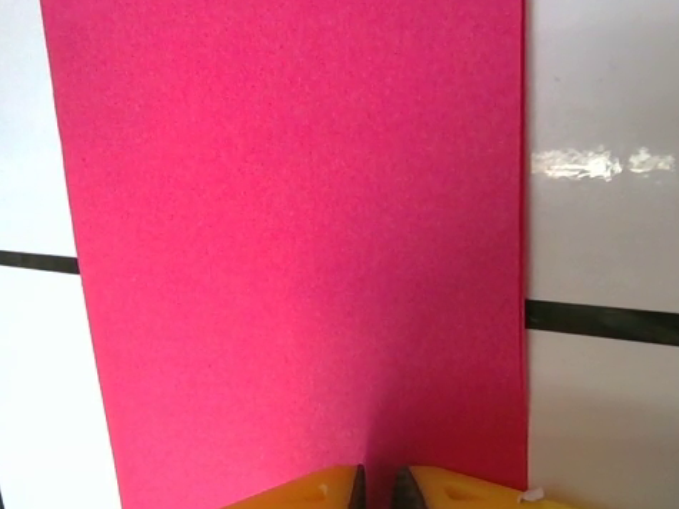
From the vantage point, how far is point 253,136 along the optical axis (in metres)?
0.093

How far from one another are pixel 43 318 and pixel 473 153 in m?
0.119

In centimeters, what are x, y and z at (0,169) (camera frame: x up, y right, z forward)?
(2.0, -8.1, 14.1)

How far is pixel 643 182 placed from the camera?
6.1cm

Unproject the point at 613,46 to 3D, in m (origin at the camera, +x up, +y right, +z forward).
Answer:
(0.023, 0.030, 0.061)

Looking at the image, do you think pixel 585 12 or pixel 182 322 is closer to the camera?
pixel 585 12

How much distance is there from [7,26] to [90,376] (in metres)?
0.079

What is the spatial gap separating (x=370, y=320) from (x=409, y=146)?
27 mm

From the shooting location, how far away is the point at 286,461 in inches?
4.06

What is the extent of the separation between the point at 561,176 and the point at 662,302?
19 mm

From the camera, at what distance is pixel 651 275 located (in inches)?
2.46

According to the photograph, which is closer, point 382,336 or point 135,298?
point 382,336

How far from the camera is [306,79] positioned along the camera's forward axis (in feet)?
0.278

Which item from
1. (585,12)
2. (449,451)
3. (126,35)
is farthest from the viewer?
(126,35)

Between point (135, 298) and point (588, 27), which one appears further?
point (135, 298)

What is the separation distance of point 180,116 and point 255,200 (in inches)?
0.84

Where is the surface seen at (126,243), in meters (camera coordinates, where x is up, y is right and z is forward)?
(0.002, -0.043, 0.118)

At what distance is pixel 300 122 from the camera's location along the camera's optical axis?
0.087 meters

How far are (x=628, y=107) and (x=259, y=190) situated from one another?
56 millimetres

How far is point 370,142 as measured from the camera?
80 mm

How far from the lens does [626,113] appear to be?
0.061 metres

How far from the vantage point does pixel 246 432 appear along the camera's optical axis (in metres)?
0.108

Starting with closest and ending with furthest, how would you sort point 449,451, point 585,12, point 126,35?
point 585,12, point 449,451, point 126,35
